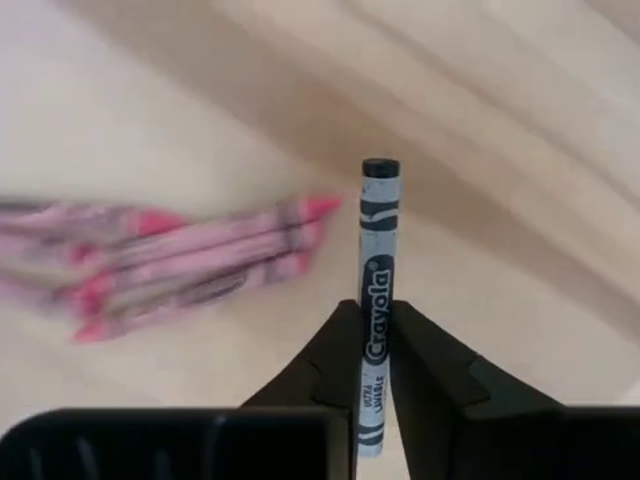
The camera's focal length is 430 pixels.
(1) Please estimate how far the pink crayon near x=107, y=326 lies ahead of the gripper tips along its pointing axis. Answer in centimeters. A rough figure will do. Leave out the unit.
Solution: 4
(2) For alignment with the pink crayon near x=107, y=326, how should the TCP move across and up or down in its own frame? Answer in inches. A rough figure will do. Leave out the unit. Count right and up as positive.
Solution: (-4, -1)
